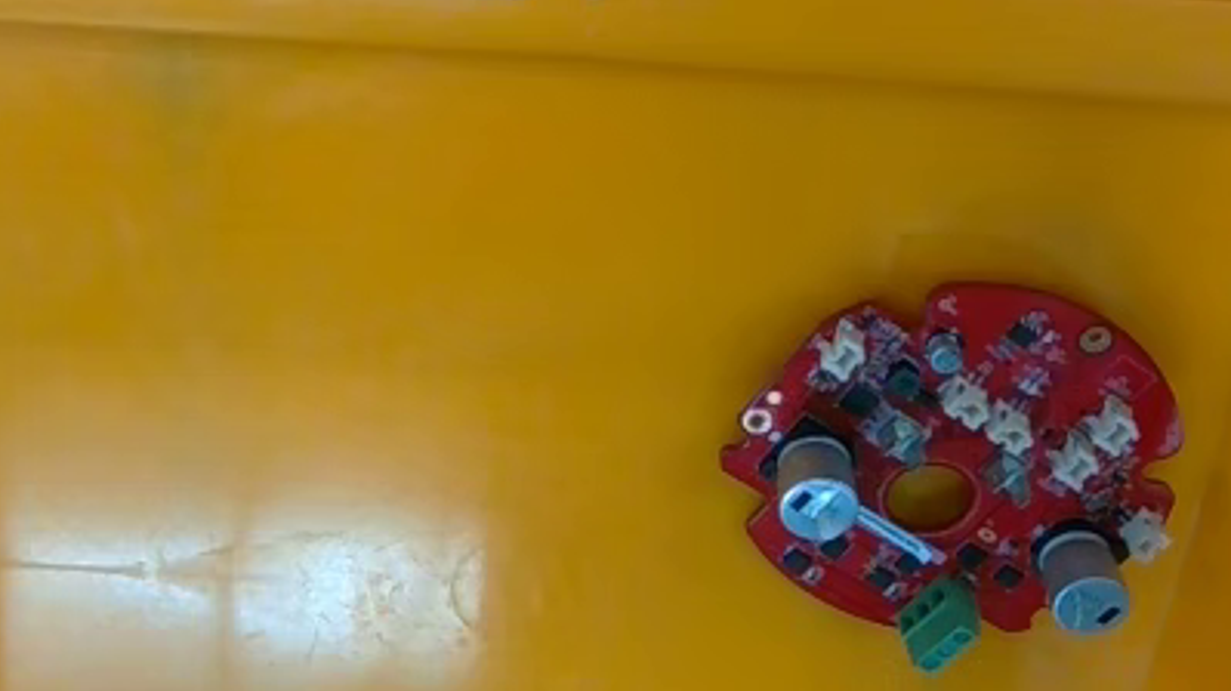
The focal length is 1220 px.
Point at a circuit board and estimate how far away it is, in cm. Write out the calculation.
Location: (1028, 417)
Edges: (733, 444), (1149, 465)
Size in the image = √((1149 − 733)² + (465 − 444)²) = 417 px
Actual size ≈ 8.7 cm
Distance = focal length × actual size ÷ size in the image = 1220 × 8.7 ÷ 417 = 25.5 cm
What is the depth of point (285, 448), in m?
0.26
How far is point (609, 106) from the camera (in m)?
0.23
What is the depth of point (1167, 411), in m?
0.25
